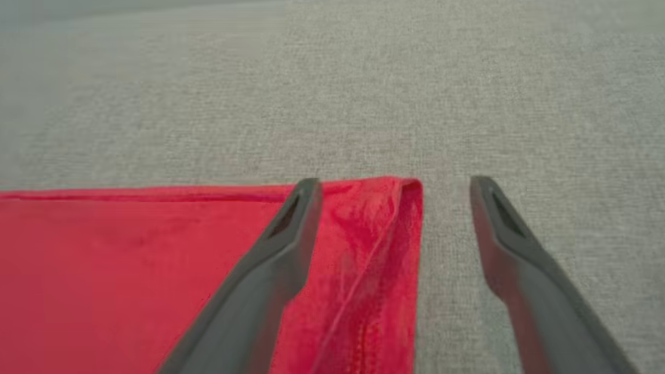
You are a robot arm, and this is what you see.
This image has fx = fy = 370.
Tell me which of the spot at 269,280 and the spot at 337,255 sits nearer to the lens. spot at 269,280
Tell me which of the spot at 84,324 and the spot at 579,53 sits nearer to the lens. spot at 84,324
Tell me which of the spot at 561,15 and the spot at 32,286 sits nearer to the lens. spot at 32,286
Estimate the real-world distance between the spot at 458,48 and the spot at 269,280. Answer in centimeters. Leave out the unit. 18.0
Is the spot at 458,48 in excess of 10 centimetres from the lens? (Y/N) Y.
